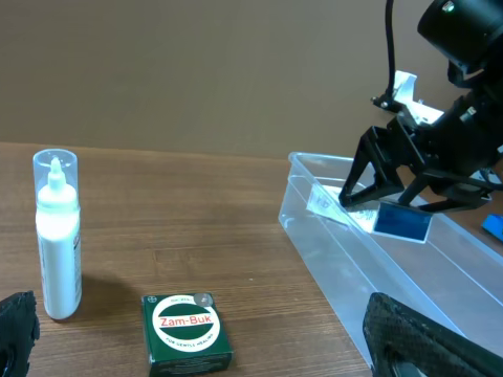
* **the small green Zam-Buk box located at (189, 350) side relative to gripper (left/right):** Left.
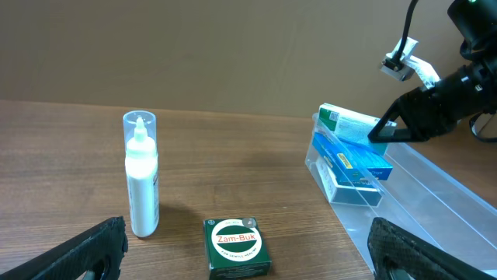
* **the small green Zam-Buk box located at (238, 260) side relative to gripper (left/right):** Left.
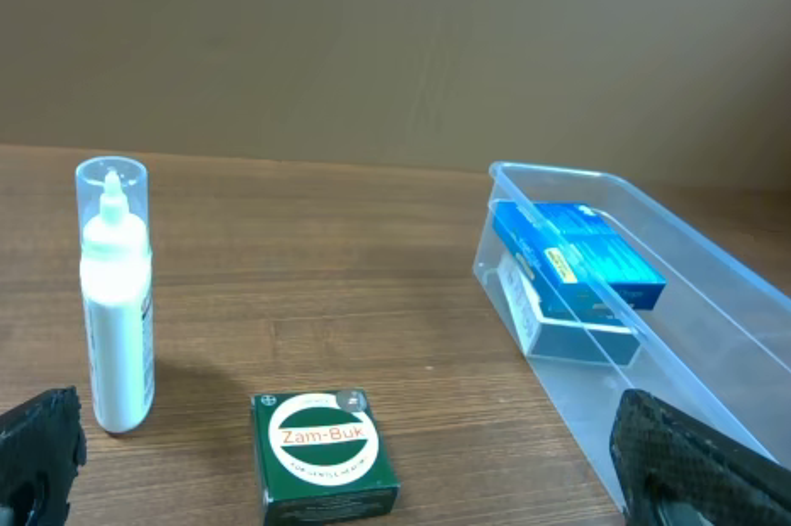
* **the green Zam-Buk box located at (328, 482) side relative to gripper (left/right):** Left.
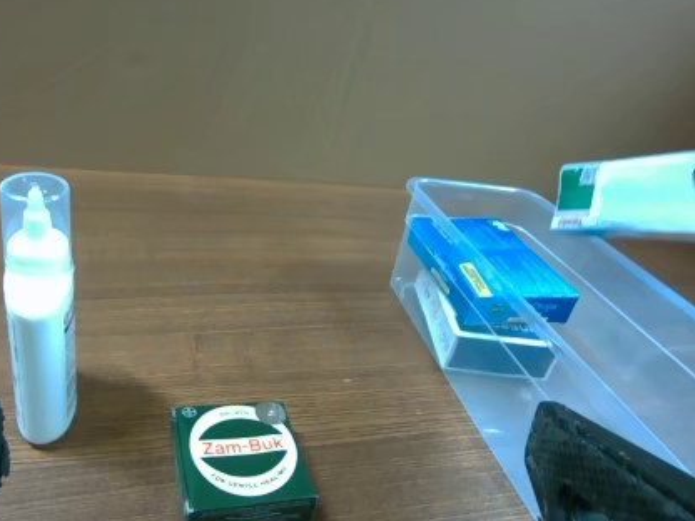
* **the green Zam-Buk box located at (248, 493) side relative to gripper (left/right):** Left.
